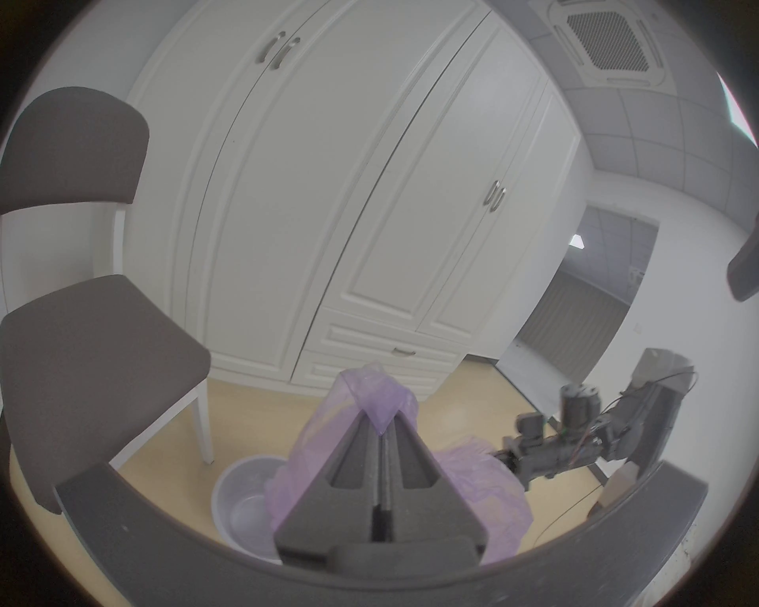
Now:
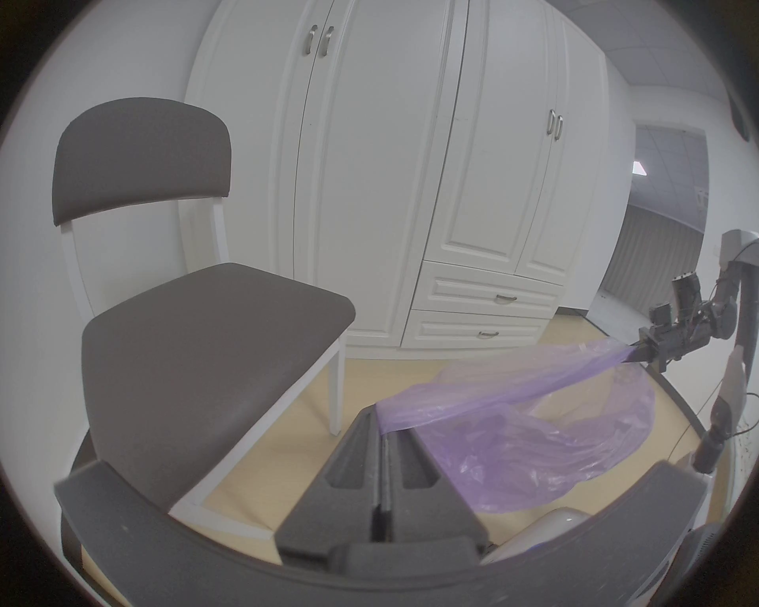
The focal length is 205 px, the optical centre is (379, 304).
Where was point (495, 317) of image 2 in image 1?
[391, 367]
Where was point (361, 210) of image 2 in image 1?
[262, 244]
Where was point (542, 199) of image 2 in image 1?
[459, 265]
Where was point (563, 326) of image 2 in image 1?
[468, 373]
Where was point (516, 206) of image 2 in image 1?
[430, 268]
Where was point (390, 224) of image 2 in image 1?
[290, 264]
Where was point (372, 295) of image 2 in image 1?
[264, 329]
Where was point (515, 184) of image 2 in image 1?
[433, 247]
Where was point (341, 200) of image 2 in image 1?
[244, 229]
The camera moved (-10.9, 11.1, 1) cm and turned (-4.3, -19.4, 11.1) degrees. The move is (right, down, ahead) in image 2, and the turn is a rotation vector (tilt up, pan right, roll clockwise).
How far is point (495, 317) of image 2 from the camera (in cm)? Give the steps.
Match in image 1: (391, 367)
Lens distortion: too large to triangulate
Estimated depth ≈ 80.2 cm
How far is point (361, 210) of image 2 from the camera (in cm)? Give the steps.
Match in image 1: (262, 244)
Lens distortion: too large to triangulate
Estimated depth ≈ 54.3 cm
